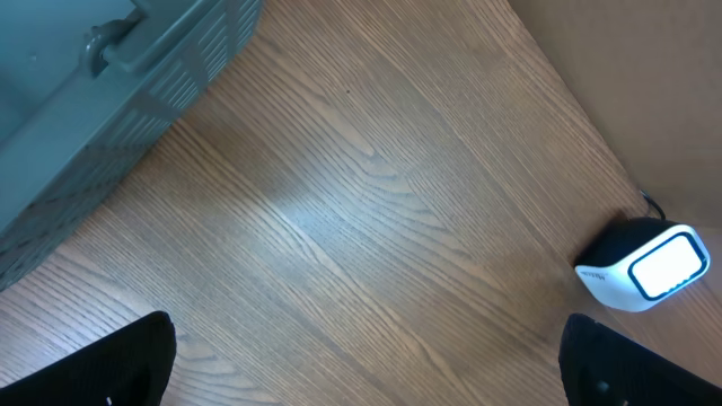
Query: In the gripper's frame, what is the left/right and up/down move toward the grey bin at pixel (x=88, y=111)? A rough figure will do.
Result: left by 122 millimetres, up by 38 millimetres
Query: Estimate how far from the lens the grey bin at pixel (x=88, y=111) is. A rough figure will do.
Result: about 161 millimetres
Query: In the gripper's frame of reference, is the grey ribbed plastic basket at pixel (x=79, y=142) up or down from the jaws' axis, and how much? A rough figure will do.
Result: up by 25 millimetres
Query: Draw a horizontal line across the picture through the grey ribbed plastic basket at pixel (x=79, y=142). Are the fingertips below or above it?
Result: below
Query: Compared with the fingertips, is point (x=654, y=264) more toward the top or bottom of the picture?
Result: top
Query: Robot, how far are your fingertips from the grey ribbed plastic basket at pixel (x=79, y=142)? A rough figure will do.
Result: about 155 millimetres
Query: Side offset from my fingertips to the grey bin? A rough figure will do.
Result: left by 122 millimetres
